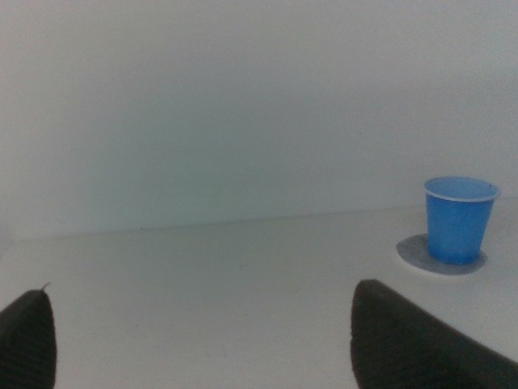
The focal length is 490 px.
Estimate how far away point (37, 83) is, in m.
0.576
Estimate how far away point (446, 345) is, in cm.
8.4
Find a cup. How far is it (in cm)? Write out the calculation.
Position in the image: (460, 196)
Edge pixels: (461, 177), (461, 264)
Size in pixels = 264 - 177 = 87 px
True size ≈ 9.3 cm
Distance = focal length × true size / size in pixels = 490 × 9.3 / 87 = 52.4 cm
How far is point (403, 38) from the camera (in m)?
0.587
